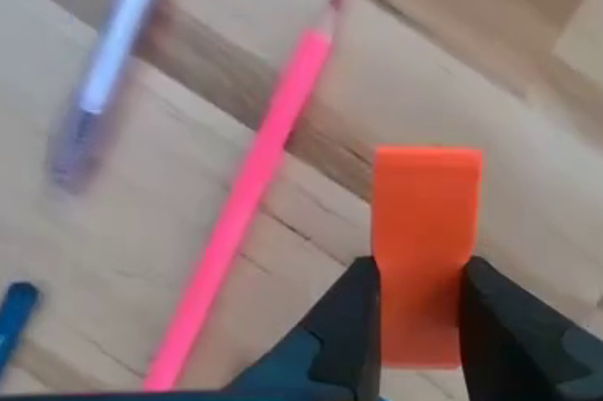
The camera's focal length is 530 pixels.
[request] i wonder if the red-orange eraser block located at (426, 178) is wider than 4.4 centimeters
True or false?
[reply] false
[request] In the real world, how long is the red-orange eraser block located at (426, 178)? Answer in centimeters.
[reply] 4.2 centimeters
